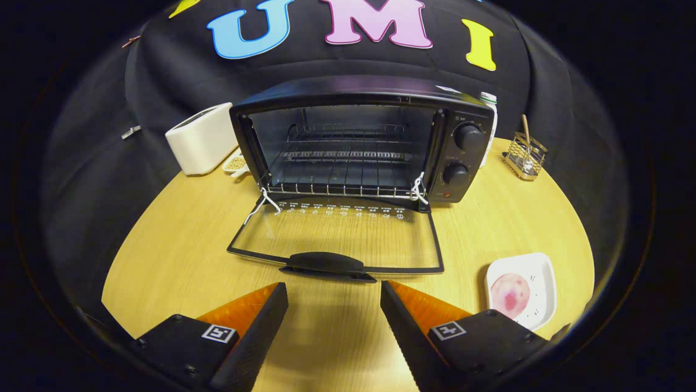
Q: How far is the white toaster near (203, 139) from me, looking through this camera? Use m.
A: around 0.384 metres
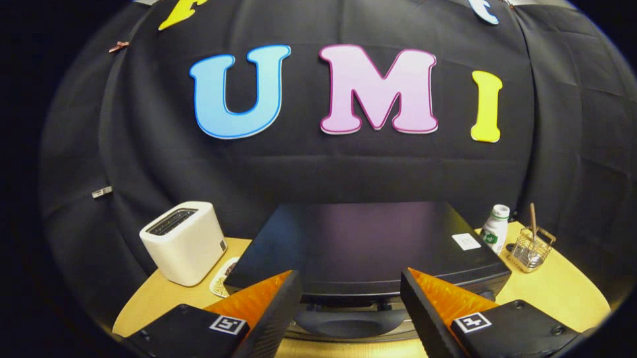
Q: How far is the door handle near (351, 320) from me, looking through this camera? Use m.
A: around 0.151 metres
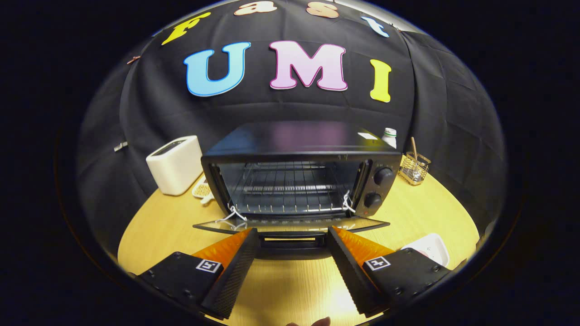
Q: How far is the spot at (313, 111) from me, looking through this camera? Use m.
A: around 0.631 metres
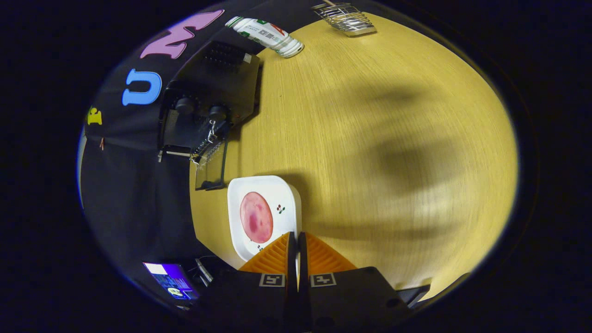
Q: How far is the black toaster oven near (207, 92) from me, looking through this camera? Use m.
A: around 0.186 metres
